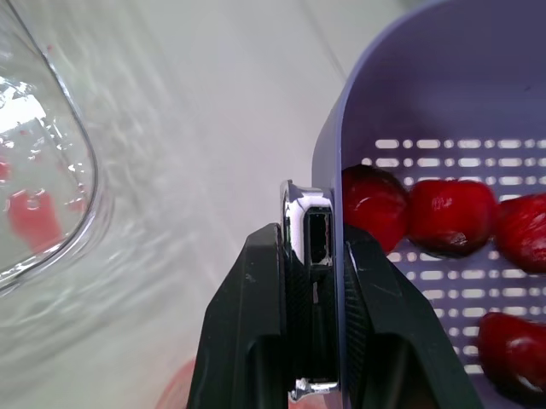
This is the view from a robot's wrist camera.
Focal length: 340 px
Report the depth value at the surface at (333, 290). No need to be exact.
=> 7 cm
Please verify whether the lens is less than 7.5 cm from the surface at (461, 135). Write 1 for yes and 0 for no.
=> 0
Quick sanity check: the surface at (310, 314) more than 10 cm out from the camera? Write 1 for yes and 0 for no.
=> 0
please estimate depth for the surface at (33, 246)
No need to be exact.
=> 19 cm
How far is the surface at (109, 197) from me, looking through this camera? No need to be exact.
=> 20 cm
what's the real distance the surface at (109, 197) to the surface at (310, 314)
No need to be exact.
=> 17 cm
